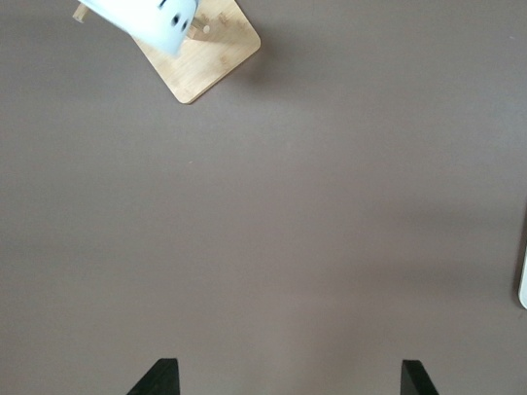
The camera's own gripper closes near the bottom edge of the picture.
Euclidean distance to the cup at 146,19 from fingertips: 31.8 cm.
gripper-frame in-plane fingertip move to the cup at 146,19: Left by 13.2 cm, up by 23.2 cm.
